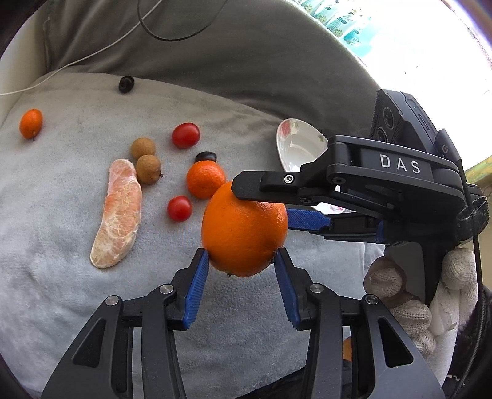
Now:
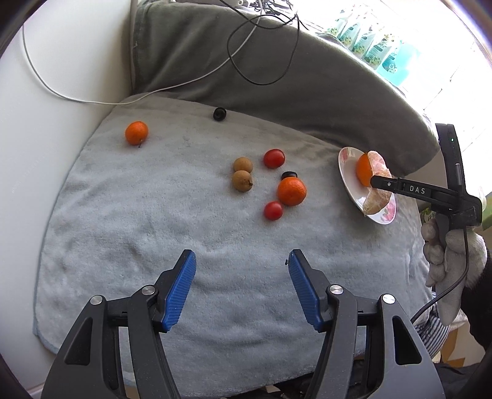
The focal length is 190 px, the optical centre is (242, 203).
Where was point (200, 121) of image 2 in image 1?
[100, 96]
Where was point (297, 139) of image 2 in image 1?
[223, 109]
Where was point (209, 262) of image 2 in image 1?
[102, 285]
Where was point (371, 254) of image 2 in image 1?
[318, 250]
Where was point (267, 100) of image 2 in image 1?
[189, 63]
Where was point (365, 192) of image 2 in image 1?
hidden
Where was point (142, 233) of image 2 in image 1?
[34, 254]
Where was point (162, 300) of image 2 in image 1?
on the gripper
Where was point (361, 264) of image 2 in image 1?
[305, 265]
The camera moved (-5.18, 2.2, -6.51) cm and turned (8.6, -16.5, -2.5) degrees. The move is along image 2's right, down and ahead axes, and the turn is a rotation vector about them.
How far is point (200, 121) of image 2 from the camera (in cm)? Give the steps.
Same point in image 1: (100, 96)
Lens distortion: too large to triangulate
Depth ≈ 30.1 cm
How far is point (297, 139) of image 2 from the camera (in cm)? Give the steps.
Same point in image 1: (223, 109)
Lens distortion: too large to triangulate
Depth ≈ 34.4 cm
